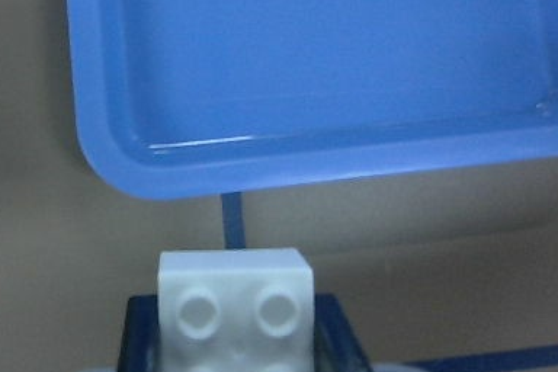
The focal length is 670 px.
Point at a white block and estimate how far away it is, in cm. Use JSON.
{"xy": [236, 361], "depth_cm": 13.4}
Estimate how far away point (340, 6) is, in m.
0.350
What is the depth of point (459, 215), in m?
0.347
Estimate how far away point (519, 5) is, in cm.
35.3
